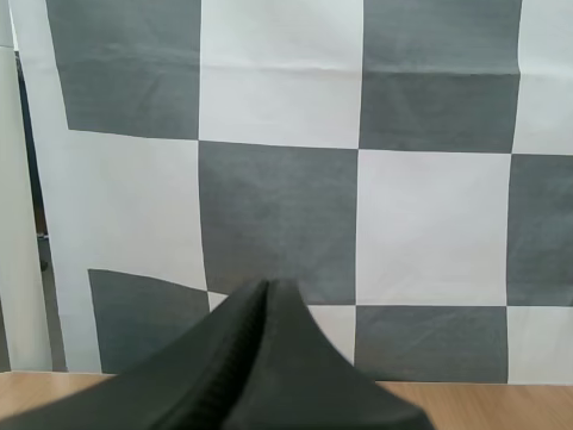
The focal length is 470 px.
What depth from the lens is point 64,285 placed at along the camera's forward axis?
50.1 centimetres

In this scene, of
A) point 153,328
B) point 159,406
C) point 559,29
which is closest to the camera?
point 159,406

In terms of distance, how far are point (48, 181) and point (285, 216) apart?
0.241 meters

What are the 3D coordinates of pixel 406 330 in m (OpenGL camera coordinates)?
(0.121, -0.116, -0.455)

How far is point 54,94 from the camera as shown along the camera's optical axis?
466mm

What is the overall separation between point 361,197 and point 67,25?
0.324m

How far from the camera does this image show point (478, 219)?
45.1 centimetres

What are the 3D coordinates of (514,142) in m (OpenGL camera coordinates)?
(0.226, 0.072, -0.440)

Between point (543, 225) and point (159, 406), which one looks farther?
point (543, 225)

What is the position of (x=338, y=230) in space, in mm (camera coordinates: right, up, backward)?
(53, -15, -458)

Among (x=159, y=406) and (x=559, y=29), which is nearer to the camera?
(x=159, y=406)

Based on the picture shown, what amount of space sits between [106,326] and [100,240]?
0.094 meters

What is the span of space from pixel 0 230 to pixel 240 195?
0.817 ft

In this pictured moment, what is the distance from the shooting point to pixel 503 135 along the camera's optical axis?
0.440 meters

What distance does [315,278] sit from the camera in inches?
18.10

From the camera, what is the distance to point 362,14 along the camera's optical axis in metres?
0.426

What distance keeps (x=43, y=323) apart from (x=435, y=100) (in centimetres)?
46.5

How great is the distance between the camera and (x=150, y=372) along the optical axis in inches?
3.06

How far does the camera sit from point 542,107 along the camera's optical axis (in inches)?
17.01

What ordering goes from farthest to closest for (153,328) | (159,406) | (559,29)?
1. (153,328)
2. (559,29)
3. (159,406)

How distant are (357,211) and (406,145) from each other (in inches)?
3.17

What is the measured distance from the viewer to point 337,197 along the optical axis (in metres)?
0.457

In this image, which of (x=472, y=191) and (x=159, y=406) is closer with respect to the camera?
(x=159, y=406)
